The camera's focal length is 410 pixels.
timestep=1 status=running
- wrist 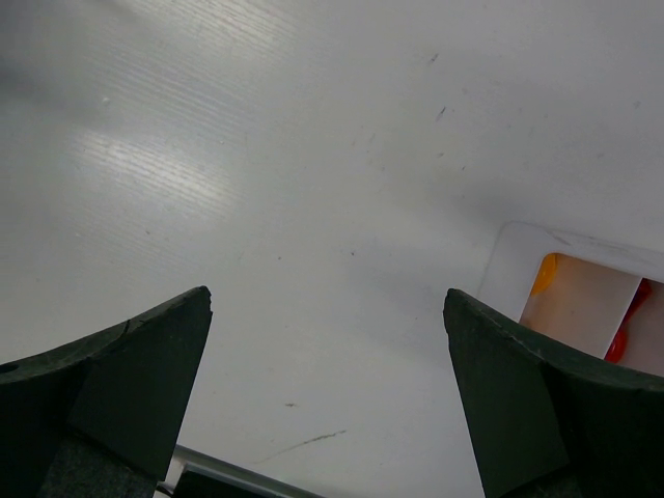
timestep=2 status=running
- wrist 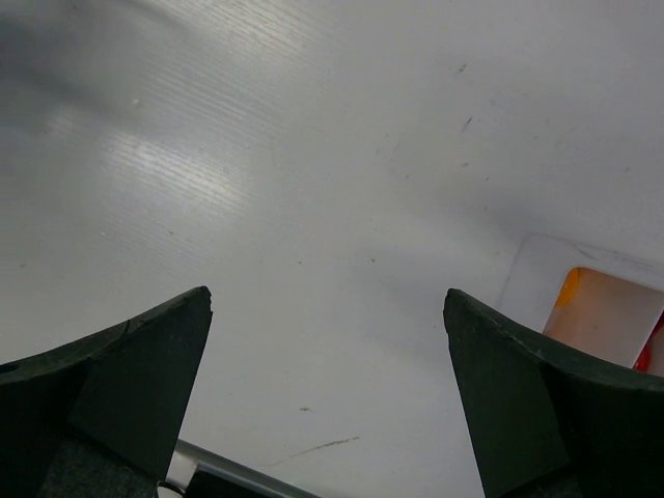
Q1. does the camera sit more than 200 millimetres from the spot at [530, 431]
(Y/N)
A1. N.

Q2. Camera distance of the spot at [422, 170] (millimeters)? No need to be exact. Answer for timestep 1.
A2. The range from the camera to the spot at [422, 170] is 300 millimetres.

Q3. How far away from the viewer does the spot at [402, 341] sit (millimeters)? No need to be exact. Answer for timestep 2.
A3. The distance between the lens and the spot at [402, 341] is 344 millimetres.

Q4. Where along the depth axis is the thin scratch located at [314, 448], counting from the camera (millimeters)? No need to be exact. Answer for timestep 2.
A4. Along the camera's viewing axis, the thin scratch located at [314, 448] is 384 millimetres out.

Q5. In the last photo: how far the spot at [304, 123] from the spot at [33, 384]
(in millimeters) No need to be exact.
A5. The spot at [304, 123] and the spot at [33, 384] sit about 254 millimetres from each other.

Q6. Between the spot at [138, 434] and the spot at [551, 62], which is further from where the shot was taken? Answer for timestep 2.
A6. For the spot at [551, 62] versus the spot at [138, 434], the deeper object is the spot at [551, 62].

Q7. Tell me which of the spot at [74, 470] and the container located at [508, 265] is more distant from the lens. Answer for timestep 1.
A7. For the spot at [74, 470] versus the container located at [508, 265], the deeper object is the container located at [508, 265].

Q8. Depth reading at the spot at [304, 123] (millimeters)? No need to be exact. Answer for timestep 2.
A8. As far as I can tell, the spot at [304, 123] is 293 millimetres from the camera.

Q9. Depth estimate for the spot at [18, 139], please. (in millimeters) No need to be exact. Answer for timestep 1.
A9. The estimated depth of the spot at [18, 139] from the camera is 299 millimetres.

